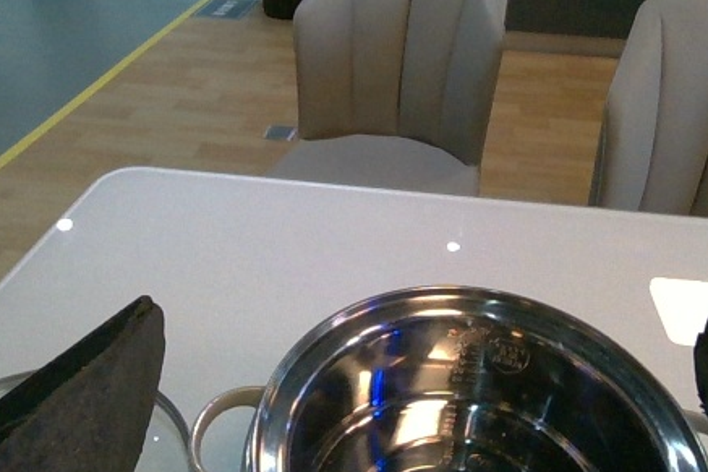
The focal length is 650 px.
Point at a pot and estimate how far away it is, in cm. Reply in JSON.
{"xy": [443, 427], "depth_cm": 43.5}
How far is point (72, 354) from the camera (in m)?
0.083
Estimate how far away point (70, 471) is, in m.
0.075
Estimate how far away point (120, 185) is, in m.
0.817
